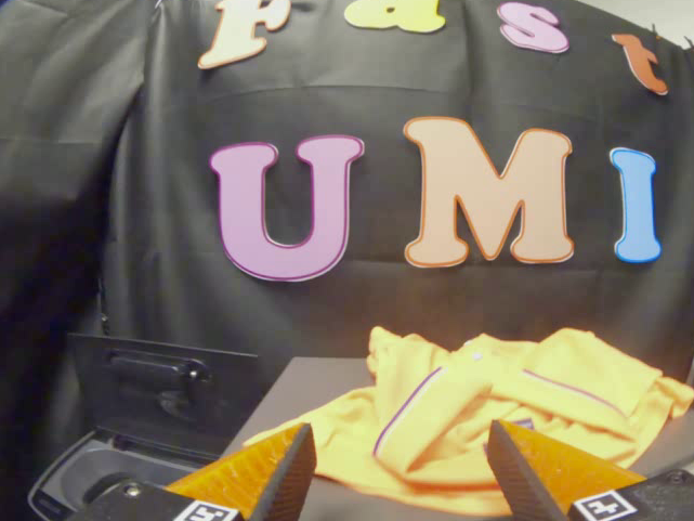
The spot at pixel (655,272) has a depth from the camera of 579 mm.
From the viewpoint of this photo, the spot at pixel (322,354) is 643 mm away.
In camera coordinates, the spot at pixel (204,489) has a depth of 79 mm.
In this image, the depth of the spot at pixel (370,398) is roughly 222 mm.
